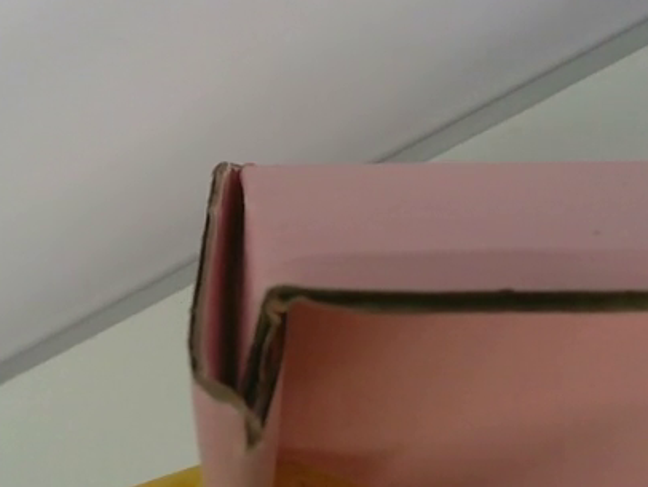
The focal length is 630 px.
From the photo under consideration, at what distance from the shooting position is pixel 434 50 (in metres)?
0.411

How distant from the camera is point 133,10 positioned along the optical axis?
1.104ft

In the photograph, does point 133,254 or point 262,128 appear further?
point 133,254

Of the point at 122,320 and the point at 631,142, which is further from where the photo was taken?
the point at 122,320

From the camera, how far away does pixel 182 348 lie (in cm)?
42.8

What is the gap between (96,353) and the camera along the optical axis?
460mm

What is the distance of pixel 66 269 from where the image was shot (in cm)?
46.9

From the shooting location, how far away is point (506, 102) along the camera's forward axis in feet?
1.392

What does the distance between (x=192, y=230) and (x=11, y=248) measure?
134 mm

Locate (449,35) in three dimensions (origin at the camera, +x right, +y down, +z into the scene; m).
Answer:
(0.077, -0.129, 0.405)

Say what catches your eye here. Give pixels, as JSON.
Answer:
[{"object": "paper box", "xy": [513, 409]}]

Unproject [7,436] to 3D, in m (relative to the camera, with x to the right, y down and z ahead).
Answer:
(-0.244, 0.149, 0.453)

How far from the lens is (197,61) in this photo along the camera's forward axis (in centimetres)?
37.0

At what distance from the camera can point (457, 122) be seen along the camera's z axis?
435 mm

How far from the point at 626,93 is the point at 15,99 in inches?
14.29

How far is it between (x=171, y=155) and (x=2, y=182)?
0.374 feet

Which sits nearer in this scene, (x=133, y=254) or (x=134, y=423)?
(x=134, y=423)

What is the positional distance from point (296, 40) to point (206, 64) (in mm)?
55
